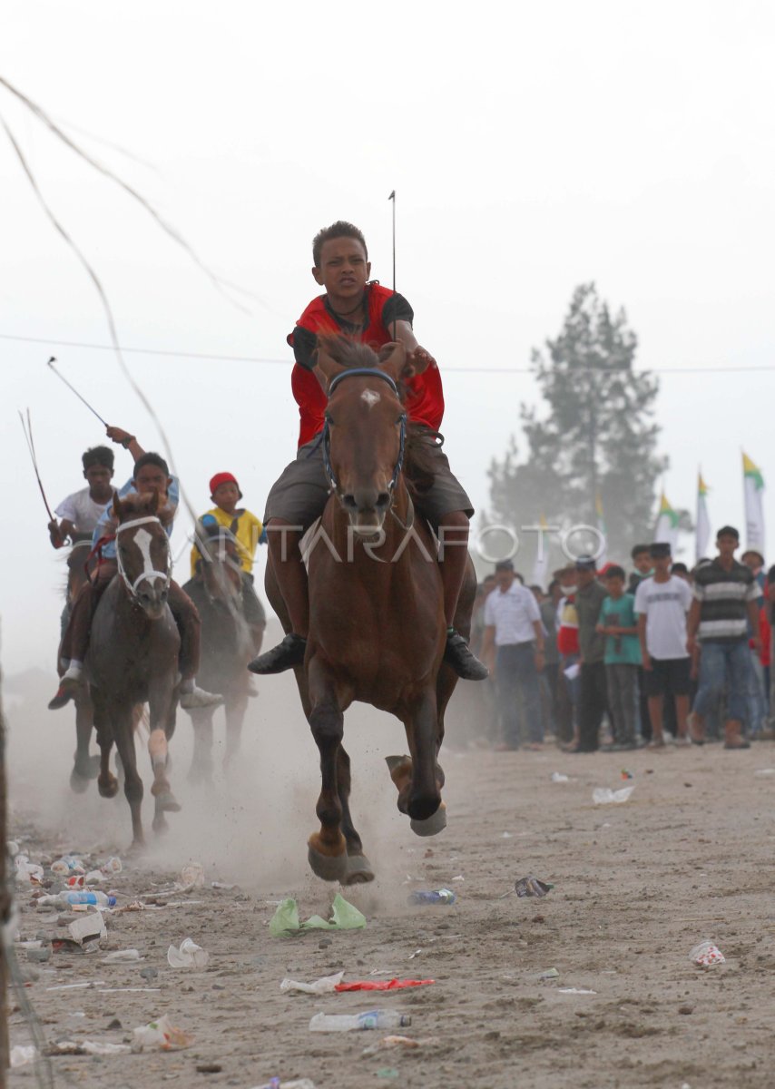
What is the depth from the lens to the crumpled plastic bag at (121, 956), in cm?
1331.2
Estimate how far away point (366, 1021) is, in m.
9.727
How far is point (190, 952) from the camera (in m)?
12.922
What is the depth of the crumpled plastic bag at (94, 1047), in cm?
945.3
